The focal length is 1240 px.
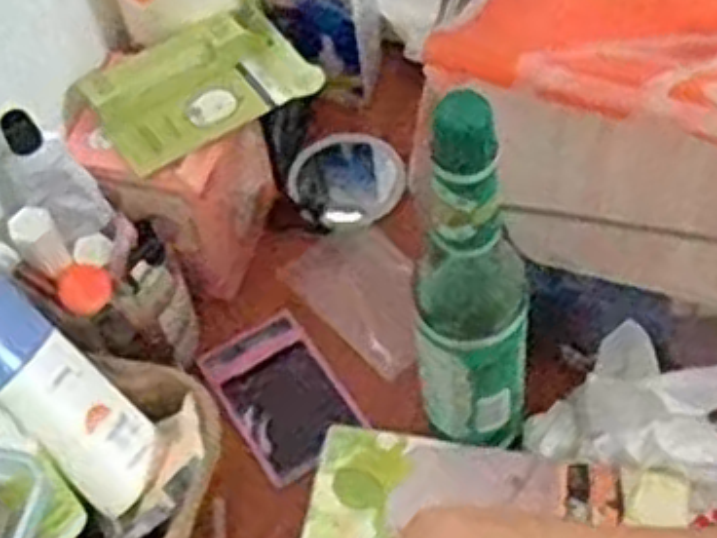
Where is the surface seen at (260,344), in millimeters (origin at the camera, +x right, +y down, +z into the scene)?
(-49, 38, 631)

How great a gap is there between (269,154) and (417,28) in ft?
0.432

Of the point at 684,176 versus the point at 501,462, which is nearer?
the point at 684,176

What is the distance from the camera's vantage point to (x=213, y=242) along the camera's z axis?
0.610 meters

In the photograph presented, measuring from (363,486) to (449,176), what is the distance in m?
0.175

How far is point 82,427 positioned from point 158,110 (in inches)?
6.20

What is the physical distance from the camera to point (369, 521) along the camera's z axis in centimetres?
53.4

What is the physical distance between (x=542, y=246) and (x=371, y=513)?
0.137 m

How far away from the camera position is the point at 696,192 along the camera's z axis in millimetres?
498

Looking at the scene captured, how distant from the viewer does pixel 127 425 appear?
542mm

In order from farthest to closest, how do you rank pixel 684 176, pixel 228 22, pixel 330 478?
1. pixel 228 22
2. pixel 330 478
3. pixel 684 176

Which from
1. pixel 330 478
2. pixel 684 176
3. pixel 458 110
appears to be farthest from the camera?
pixel 330 478

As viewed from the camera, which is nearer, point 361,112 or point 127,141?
point 127,141

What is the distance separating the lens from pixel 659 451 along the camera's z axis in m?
0.542

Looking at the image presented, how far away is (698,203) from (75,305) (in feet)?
0.906

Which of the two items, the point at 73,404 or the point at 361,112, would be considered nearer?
the point at 73,404

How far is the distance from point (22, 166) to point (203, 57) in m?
0.106

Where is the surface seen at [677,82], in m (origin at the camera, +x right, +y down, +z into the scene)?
(0.120, -0.070, 0.459)

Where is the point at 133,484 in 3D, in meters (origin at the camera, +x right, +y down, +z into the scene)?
(-0.096, 0.092, 0.539)

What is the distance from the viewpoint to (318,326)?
629 mm

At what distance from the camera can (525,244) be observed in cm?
53.9

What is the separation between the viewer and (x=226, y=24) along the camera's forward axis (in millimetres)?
607

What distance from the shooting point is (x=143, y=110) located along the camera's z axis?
59.6 centimetres
